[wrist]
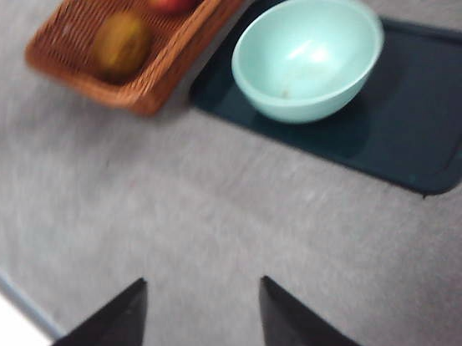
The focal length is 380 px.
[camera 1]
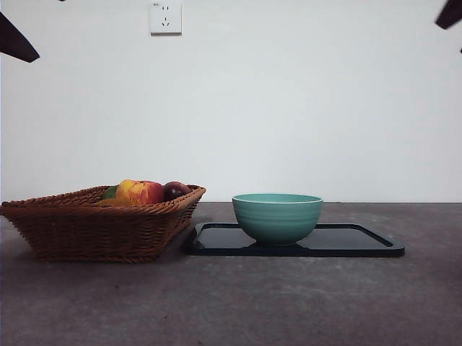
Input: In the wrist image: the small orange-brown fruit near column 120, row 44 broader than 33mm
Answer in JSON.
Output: {"answer": true}
